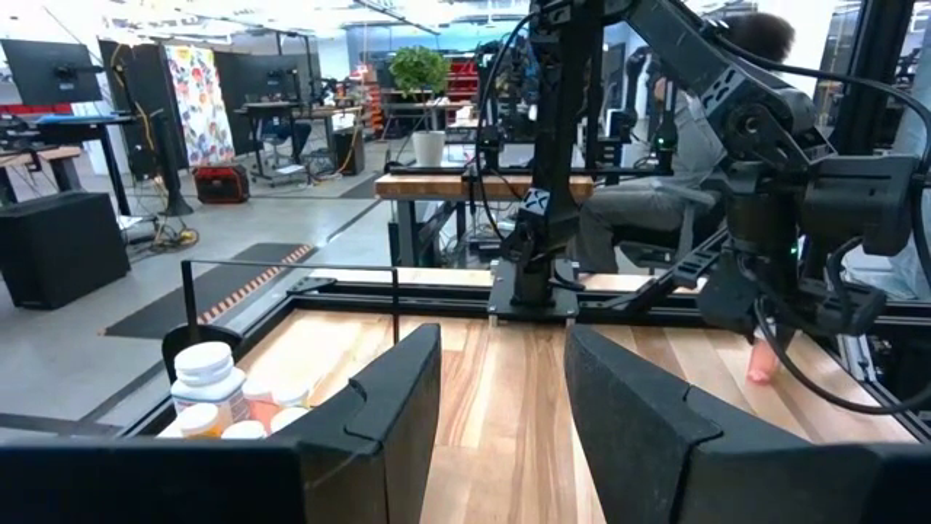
### Turning the image 90 degrees counterclockwise, in which half would the smaller white bottle near (208,384) land, top or bottom?
Bottom.

### Which side of the image centre is crowded by the small bottle near (198,419), left or right?
Left.

